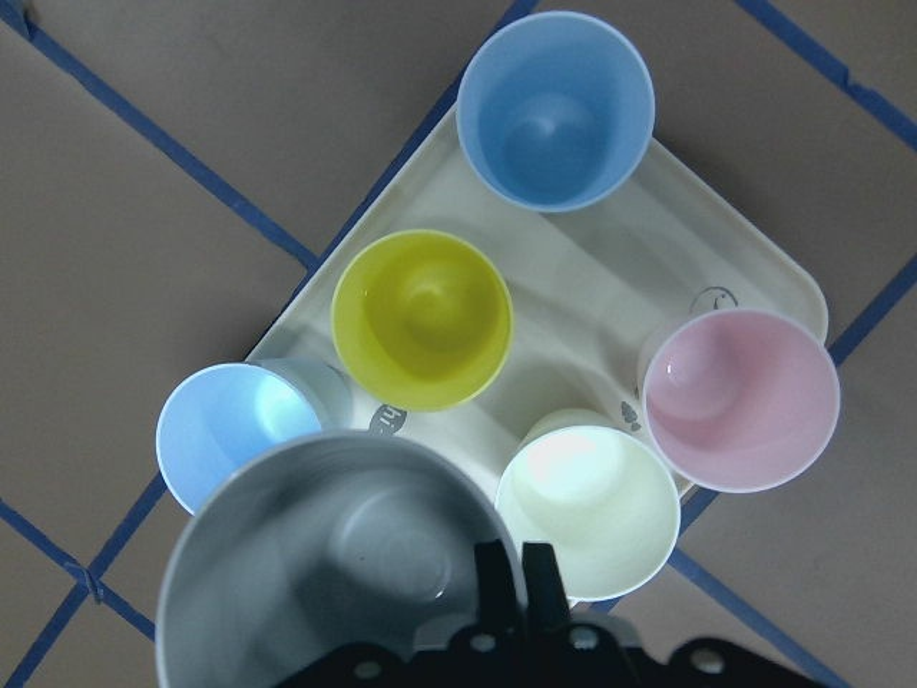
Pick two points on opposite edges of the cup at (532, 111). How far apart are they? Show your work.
True span ≈ 7.5 cm
Opposite edges: (457, 111), (654, 111)
Apparent span = 654 - 457 = 197 px
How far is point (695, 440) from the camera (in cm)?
31.0
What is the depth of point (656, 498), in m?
0.291
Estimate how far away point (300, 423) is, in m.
0.366
